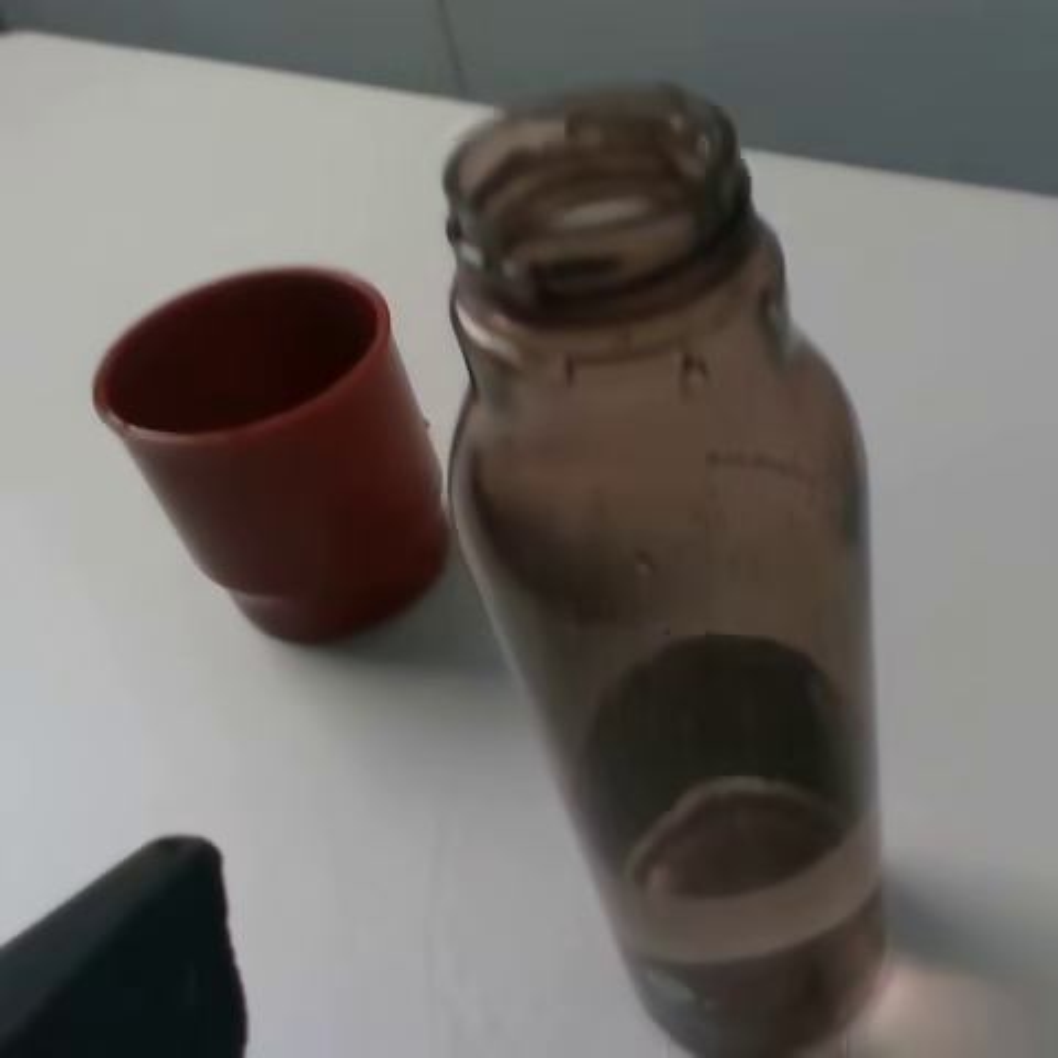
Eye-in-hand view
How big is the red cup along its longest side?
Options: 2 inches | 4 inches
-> 4 inches
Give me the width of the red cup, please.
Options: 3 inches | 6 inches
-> 3 inches
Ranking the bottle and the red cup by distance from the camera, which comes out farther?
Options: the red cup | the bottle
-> the red cup
